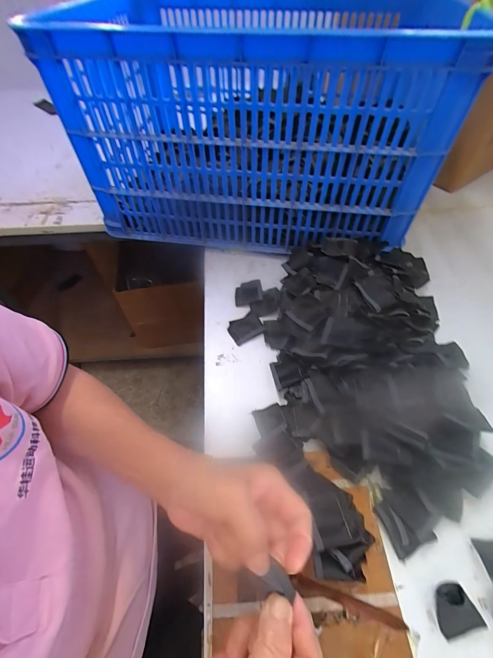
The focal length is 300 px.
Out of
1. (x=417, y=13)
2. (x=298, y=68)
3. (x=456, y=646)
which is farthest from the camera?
(x=417, y=13)

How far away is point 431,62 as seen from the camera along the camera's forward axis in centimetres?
33.2

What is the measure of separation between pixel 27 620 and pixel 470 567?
0.390m

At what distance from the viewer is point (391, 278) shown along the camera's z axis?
45.5 centimetres

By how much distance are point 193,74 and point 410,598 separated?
2.281ft

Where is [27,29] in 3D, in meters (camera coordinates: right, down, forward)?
(-0.265, -0.362, 0.363)

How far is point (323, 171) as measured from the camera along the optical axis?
44.7cm

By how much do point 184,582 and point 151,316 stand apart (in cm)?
79.4

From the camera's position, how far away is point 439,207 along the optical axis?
2.249ft

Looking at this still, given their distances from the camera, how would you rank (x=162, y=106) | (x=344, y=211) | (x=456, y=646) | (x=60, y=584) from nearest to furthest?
(x=60, y=584) < (x=456, y=646) < (x=162, y=106) < (x=344, y=211)

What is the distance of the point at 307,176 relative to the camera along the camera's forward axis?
1.507ft

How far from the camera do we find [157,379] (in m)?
1.288

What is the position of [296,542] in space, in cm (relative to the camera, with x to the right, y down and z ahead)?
(3.5, 15.0, 21.1)

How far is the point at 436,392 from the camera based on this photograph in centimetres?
35.9

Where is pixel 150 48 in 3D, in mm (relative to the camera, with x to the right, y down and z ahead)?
(-108, -314, 336)

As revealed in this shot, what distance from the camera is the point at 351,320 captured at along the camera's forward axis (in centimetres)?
42.3

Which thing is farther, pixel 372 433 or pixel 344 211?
pixel 344 211

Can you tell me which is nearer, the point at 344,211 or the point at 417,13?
the point at 344,211

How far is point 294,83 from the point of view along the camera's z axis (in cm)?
37.1

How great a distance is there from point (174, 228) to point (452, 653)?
669 mm

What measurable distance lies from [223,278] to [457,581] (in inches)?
19.46

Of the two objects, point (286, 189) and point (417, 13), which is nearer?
point (286, 189)

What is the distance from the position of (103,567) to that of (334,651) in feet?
0.723
